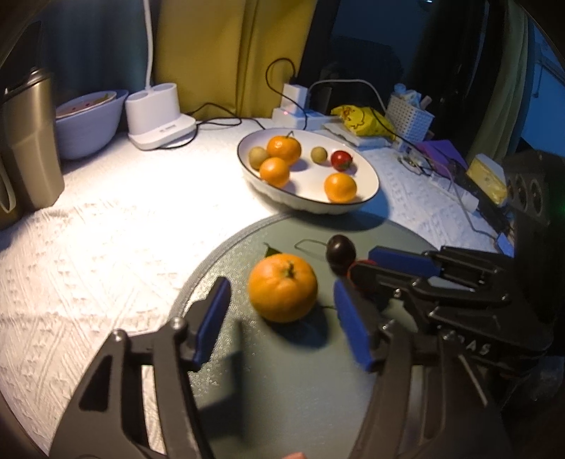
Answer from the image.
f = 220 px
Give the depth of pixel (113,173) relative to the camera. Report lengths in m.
Roughly 0.206 m
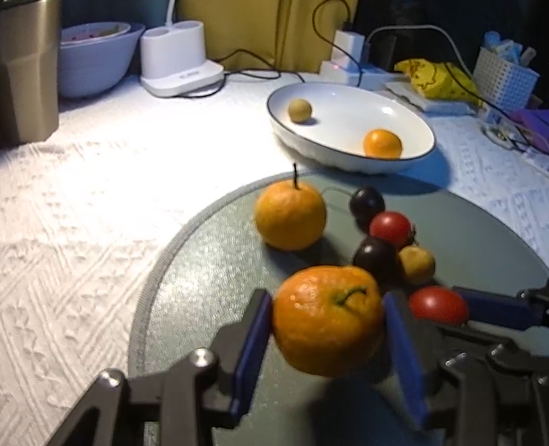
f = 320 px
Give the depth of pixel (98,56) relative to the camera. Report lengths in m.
Roughly 0.294 m
